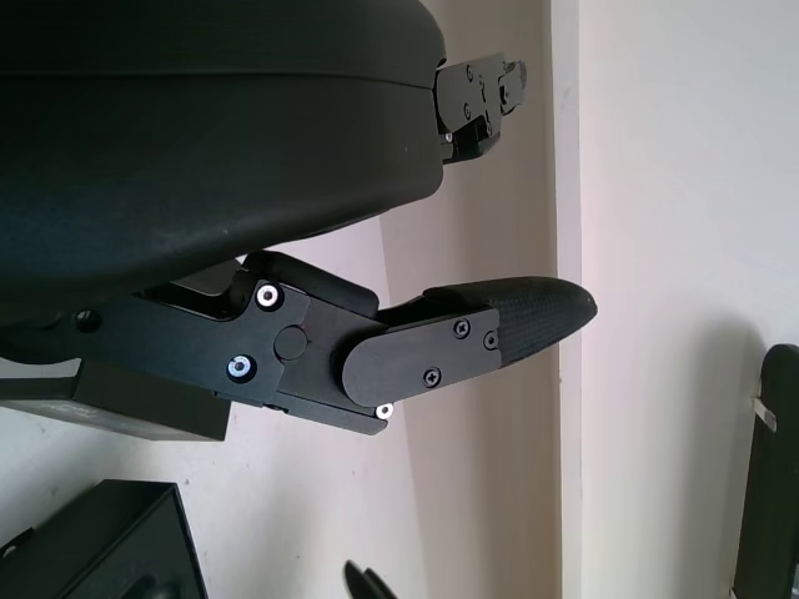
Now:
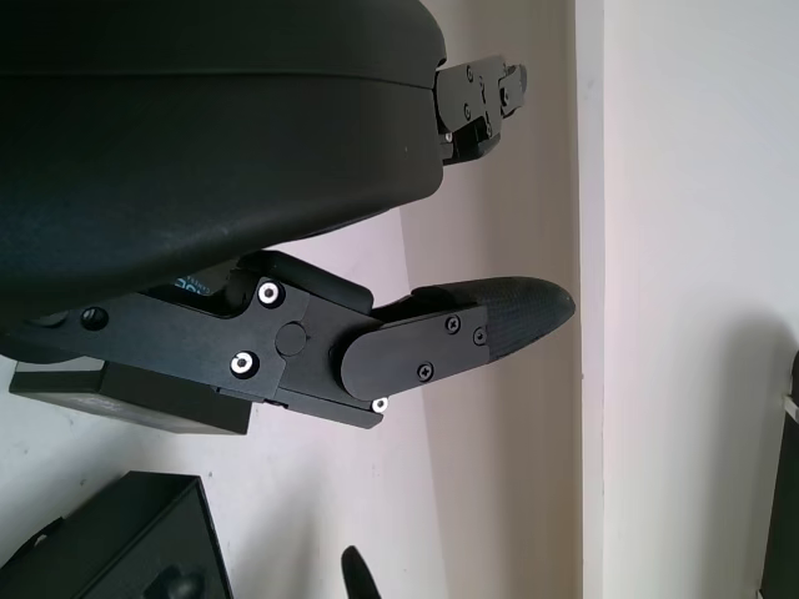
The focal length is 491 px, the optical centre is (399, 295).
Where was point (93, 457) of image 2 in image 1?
[65, 465]
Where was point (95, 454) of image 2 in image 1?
[68, 463]
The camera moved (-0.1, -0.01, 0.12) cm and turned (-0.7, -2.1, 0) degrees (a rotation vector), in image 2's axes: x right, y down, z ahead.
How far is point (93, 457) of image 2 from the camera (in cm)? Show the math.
Same point in image 1: (65, 465)
Lens distortion: small
Without the rotation = (65, 465) rotated by (0.7, 2.1, 0) degrees = (92, 454)
Parallax in y = 454 − 457 = -3 px, too small to triangulate
Estimated depth ≈ 12.4 cm
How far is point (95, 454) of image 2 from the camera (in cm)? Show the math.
Same point in image 1: (68, 463)
Lens distortion: small
Without the rotation = (68, 463) rotated by (0.7, 2.1, 0) degrees = (95, 452)
Parallax in y = 452 − 454 = -2 px, too small to triangulate
Estimated depth ≈ 12.5 cm
